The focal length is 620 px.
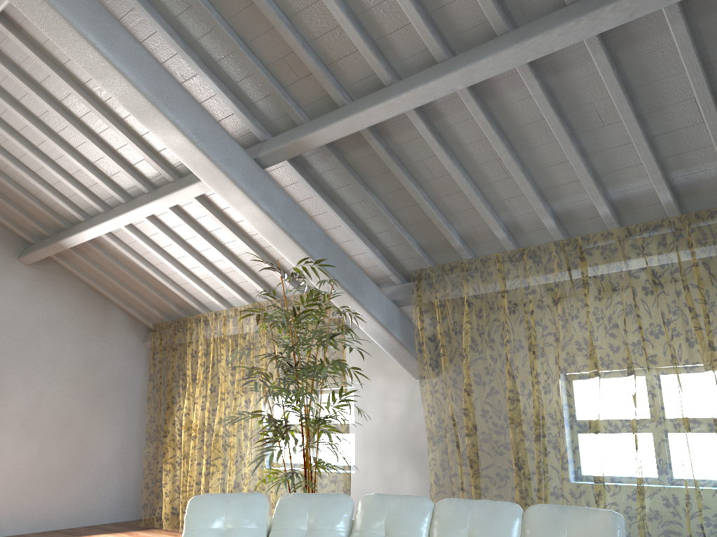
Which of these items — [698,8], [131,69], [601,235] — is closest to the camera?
[698,8]

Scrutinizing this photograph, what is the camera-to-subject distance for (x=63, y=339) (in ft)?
26.3

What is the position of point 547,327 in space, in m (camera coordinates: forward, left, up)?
(11.07, -3.36, -1.05)

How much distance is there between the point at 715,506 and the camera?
28.2 feet

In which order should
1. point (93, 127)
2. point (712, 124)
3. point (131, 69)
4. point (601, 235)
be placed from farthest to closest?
point (601, 235) → point (93, 127) → point (131, 69) → point (712, 124)

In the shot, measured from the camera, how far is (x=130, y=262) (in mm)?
7525

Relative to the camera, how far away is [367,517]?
3290 mm

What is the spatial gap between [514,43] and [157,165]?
3.50 m

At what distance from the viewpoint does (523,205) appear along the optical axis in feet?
16.1

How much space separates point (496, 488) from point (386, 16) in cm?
897

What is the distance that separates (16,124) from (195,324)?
1141cm

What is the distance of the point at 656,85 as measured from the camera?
12.4 ft

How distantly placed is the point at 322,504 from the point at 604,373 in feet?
25.8

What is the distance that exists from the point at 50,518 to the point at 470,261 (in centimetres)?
803

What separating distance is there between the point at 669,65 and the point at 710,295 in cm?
705

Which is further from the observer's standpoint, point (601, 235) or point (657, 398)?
point (601, 235)

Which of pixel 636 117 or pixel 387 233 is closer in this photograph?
pixel 636 117

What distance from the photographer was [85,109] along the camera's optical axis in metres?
5.46

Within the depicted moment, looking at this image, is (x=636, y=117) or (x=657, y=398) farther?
(x=657, y=398)

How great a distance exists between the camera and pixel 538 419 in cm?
1438

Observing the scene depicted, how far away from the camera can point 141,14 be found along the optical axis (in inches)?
172

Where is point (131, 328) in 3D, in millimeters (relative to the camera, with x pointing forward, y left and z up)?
(8779, 3202, -846)

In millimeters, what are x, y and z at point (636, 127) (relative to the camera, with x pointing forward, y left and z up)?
(3968, -1779, 902)
